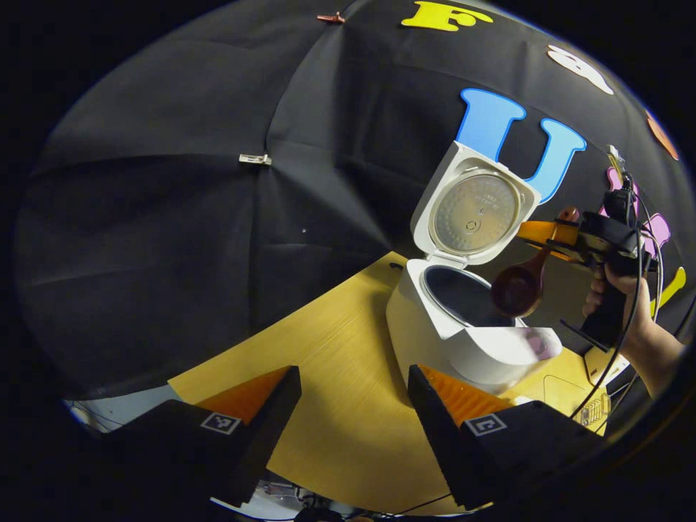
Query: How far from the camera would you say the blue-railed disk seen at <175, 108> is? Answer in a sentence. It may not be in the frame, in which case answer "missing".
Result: missing
